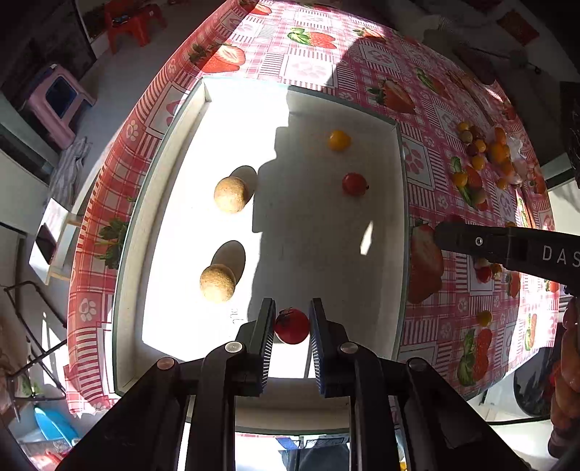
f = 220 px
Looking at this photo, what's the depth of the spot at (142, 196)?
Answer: 133 millimetres.
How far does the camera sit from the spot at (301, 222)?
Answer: 181 millimetres.
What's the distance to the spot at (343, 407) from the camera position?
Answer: 158 millimetres.
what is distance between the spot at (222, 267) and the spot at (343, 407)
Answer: 158 millimetres.
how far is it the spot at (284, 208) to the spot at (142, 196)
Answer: 113 millimetres.
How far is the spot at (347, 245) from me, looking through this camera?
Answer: 185 millimetres.
